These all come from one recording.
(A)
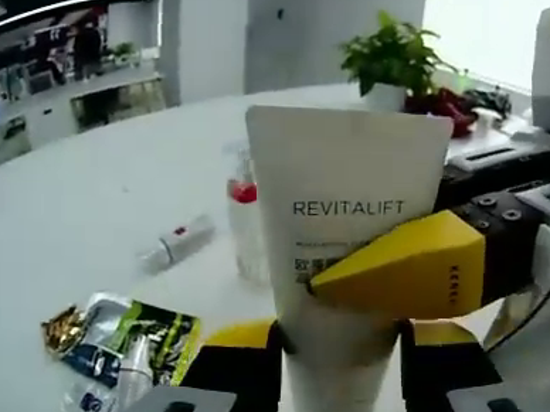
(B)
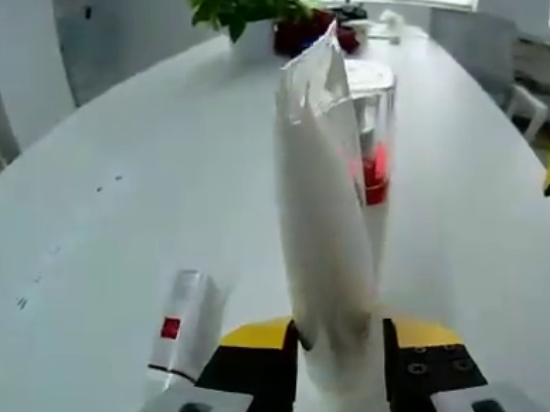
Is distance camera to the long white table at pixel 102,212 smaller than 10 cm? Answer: nope
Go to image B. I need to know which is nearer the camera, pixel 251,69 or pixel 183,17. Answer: pixel 251,69
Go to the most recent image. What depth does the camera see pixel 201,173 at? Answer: 37.2 cm
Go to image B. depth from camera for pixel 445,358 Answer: 6.8 cm
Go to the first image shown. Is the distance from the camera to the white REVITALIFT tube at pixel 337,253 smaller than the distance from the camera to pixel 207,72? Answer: yep
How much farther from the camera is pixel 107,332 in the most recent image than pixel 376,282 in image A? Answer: 14.3 cm
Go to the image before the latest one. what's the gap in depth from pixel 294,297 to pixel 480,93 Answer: 102.5 cm
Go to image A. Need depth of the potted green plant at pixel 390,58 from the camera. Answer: 83.9 cm
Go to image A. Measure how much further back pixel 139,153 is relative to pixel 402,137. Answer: 63.3 cm
